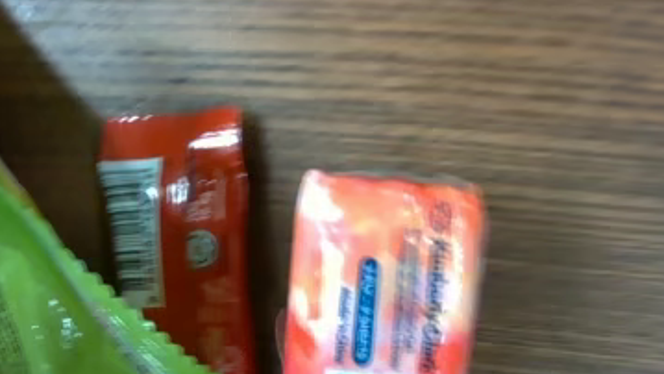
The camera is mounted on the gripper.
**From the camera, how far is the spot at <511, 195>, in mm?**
126 mm.

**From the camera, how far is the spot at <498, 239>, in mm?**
127 mm.

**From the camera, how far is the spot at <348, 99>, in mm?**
131 mm.

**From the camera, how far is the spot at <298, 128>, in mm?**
133 mm.

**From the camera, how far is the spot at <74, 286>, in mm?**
105 mm.

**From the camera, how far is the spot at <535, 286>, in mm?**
126 mm.

